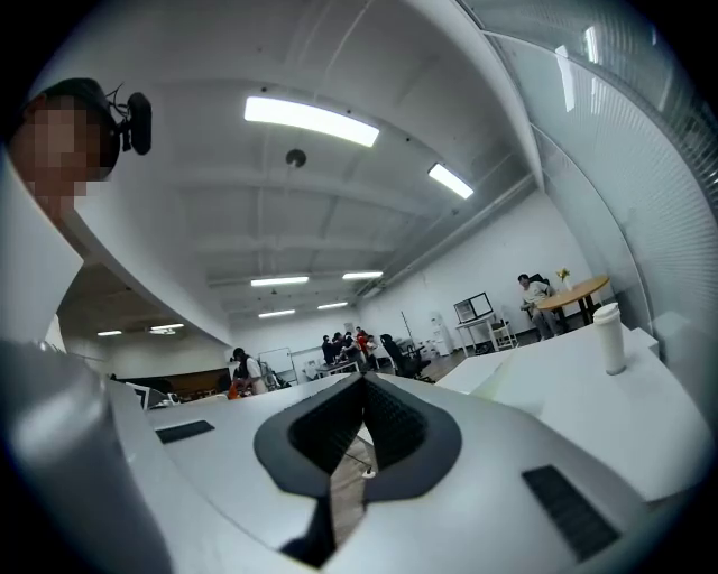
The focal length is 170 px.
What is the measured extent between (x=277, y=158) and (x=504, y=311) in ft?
16.30

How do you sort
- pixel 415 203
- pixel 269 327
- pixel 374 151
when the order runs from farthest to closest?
1. pixel 269 327
2. pixel 415 203
3. pixel 374 151

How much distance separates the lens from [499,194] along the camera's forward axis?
2.85m

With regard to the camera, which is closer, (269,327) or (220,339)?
(220,339)

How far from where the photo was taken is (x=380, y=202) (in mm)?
3249

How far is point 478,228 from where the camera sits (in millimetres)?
3375

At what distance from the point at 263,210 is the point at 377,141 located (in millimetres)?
2223

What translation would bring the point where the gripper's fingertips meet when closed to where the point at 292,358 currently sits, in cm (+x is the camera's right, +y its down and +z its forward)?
(-259.4, 247.4, 561.6)

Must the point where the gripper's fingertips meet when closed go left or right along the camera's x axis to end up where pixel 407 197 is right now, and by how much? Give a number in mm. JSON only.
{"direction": "right", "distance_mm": 992}

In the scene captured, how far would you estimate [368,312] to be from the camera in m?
6.57

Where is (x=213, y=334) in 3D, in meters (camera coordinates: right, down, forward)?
(-3.685, 1.119, 3.325)

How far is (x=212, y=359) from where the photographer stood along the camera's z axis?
4.47 m

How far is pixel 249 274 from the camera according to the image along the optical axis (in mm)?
3970

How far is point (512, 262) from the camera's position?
283.8 cm

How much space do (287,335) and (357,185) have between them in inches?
214.47

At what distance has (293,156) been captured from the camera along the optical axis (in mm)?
1261

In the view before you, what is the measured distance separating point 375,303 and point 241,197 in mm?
5359

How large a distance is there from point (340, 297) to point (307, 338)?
6.508 ft

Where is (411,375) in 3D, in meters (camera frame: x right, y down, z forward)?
(0.766, 1.375, 2.508)

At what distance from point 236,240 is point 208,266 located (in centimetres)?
116.5

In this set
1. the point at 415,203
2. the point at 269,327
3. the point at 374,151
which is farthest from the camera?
the point at 269,327

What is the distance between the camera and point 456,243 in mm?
3908

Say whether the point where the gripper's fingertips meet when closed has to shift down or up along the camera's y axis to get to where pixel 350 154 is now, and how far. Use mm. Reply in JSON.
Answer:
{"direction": "up", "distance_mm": 2137}

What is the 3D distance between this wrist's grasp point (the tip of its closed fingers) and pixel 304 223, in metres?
3.67

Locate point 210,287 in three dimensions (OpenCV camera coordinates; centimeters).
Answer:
(-397.7, -4.6, 355.2)

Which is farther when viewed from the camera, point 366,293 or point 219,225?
point 366,293

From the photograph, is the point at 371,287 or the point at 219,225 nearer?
the point at 219,225
